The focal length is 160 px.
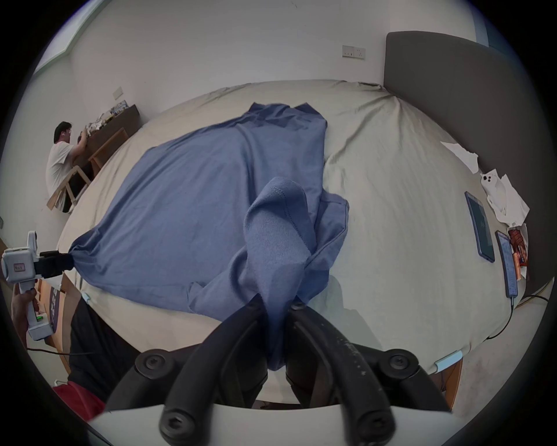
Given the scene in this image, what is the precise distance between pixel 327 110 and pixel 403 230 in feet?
1.496

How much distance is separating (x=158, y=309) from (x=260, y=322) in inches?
8.09

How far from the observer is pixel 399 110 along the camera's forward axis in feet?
1.532

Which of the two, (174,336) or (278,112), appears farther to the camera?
(278,112)

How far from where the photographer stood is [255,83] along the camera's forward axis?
3.006 ft

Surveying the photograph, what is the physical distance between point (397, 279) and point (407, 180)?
0.648 feet

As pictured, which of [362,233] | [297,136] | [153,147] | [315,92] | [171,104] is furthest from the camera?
[171,104]

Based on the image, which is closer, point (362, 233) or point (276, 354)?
point (276, 354)

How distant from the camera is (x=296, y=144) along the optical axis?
32.5 centimetres

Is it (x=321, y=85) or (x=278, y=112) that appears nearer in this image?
(x=278, y=112)

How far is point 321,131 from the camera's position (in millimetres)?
330

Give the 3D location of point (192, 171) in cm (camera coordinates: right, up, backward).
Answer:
(-19.3, 11.6, -32.4)

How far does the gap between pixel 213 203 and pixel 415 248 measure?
317mm

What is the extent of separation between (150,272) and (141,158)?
53.4 cm

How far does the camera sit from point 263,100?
57.9 cm

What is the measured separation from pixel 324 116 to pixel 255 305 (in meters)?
0.520

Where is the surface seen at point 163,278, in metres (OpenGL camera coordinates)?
(-0.167, -0.079, -0.194)

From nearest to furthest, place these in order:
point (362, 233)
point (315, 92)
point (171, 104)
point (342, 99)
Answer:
point (362, 233)
point (342, 99)
point (315, 92)
point (171, 104)

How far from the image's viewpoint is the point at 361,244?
193 millimetres

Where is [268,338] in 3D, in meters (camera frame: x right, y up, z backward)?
(-0.006, -0.070, -0.085)

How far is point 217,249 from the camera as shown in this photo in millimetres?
208

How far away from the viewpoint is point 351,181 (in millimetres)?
254

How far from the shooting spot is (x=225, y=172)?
0.300 meters
